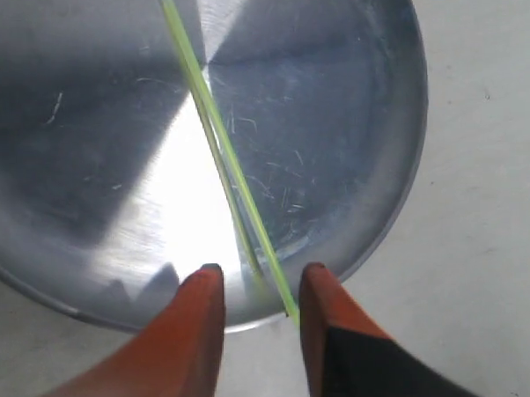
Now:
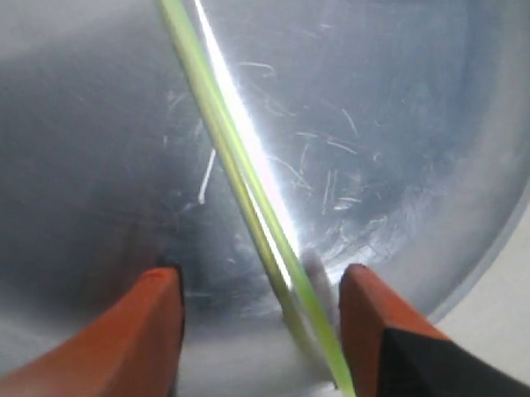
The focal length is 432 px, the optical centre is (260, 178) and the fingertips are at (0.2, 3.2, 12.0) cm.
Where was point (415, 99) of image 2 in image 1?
[338, 146]
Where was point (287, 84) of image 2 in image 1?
[263, 133]
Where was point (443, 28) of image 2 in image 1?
[356, 103]
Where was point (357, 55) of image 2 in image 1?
[305, 117]
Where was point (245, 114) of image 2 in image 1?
[236, 151]
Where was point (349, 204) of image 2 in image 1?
[296, 209]
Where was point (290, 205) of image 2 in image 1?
[260, 208]
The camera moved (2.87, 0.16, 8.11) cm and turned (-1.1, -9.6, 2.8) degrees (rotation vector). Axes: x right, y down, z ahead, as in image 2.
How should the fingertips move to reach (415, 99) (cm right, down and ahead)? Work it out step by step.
Match in image 1: (338, 146)
Lens distortion: small
Without the rotation = (338, 146) rotated by (1.1, 9.6, -2.8) degrees = (414, 130)
Shift in y = 130 - 99 = 31 px
Pixels from centre = 130 - 178 = -48 px
Depth = (focal length × move down - pixels from centre × move ahead) / shift = (432 × 0.16 - (-48) × 8.11) / 31 = (69.12 - (-389.28)) / 31 = 458.4 / 31 = 14.8 cm
Right of the camera = (x - centre x) × depth / focal length = (415 - 260) × 14.8 / 432 = 5.3 cm
Down from the camera = (y - centre y) × depth / focal length = (99 - 178) × 14.8 / 432 = -2.7 cm
From the fingertips = (right, down, depth) - fingertips = (5.3, -2.7, 14.8) - (0.2, 3.2, 12.0) = (5.1, -5.9, 2.8) cm
Between the fingers? no
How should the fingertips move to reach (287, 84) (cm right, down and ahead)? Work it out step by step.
Match in image 1: (263, 133)
Lens distortion: small
Without the rotation = (263, 133) rotated by (1.1, 9.6, -2.8) degrees = (334, 122)
Shift in x = 334 - 287 = 47 px
Pixels from centre = 334 - 260 = 74 px
Depth = (focal length × move right - pixels from centre × move ahead) / shift = (432 × 2.87 - 74 × 8.11) / 47 = (1239.84 - 600.14) / 47 = 639.7 / 47 = 13.6 cm
Right of the camera = (x - centre x) × depth / focal length = (287 - 260) × 13.6 / 432 = 0.8 cm
Down from the camera = (y - centre y) × depth / focal length = (84 - 178) × 13.6 / 432 = -3.0 cm
From the fingertips = (right, down, depth) - fingertips = (0.8, -3.0, 13.6) - (0.2, 3.2, 12.0) = (0.6, -6.2, 1.6) cm
Between the fingers? no
